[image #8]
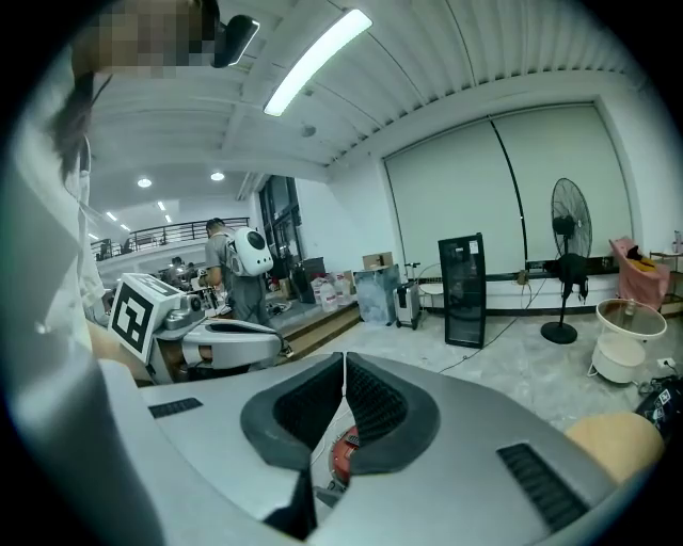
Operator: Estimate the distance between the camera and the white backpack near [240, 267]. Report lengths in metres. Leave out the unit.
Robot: 1.12
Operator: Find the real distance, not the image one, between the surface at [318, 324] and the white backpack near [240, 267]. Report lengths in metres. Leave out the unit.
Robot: 1.56
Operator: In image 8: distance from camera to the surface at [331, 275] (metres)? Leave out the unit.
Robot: 3.11
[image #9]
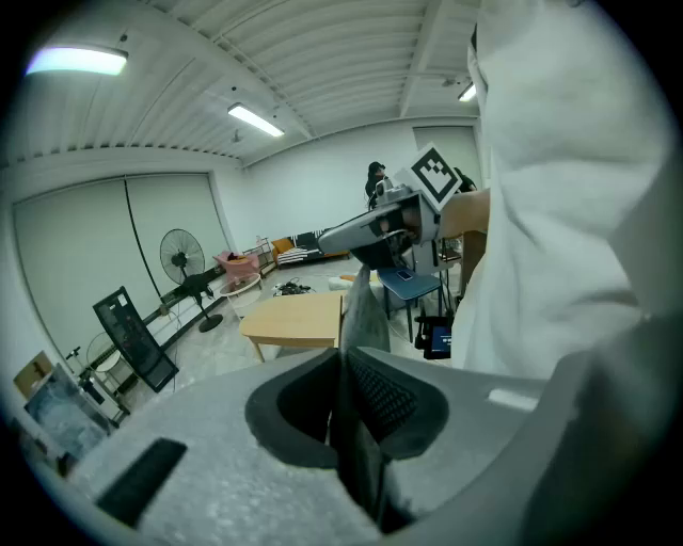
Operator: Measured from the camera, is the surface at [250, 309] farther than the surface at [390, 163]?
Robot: Nope.
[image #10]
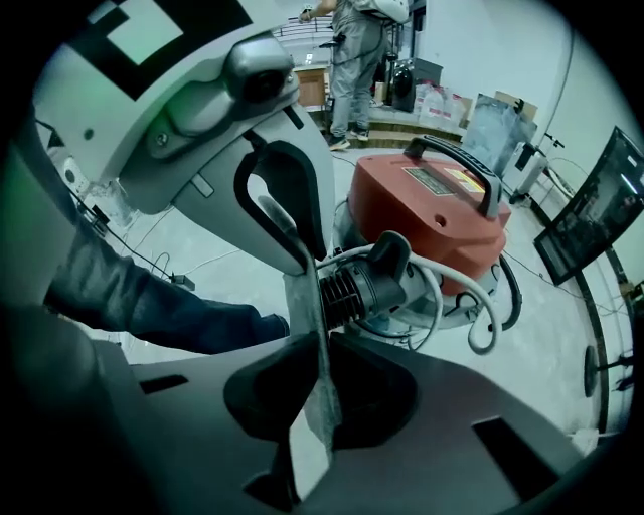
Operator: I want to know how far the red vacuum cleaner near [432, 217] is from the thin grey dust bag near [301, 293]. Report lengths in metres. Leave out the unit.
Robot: 0.13
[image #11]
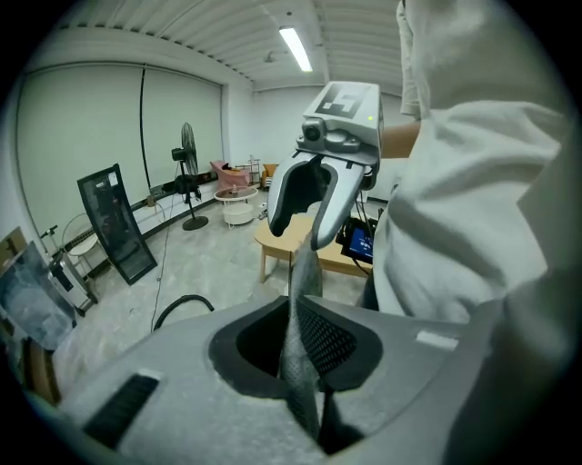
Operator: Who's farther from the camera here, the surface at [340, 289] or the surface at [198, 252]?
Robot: surface at [198, 252]
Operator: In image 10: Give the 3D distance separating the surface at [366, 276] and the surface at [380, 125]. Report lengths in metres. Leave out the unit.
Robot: 2.03
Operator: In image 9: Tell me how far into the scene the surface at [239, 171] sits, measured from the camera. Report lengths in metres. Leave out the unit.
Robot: 3.27
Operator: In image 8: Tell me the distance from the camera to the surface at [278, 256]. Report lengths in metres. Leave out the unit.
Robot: 6.00
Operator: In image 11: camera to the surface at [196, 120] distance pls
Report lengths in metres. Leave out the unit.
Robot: 1.91
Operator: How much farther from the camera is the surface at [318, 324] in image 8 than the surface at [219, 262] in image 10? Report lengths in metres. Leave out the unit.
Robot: 1.70
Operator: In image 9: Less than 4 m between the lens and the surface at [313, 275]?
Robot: Yep.
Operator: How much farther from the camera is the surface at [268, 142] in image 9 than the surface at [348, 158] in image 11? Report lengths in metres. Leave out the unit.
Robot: 2.70
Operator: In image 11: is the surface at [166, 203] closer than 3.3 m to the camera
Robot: Yep.
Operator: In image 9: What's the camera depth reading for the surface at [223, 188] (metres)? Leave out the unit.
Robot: 2.86
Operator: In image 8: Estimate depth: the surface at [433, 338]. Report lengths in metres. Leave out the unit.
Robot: 1.64
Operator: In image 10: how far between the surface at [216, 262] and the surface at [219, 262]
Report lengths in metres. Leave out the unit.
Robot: 0.02
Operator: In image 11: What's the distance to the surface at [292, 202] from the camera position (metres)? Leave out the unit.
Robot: 0.17
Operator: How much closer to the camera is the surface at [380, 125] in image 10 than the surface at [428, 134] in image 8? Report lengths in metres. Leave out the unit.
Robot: 0.47
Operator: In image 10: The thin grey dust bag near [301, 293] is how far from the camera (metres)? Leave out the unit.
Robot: 0.12
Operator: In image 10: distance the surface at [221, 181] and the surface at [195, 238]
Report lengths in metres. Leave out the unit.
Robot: 1.06
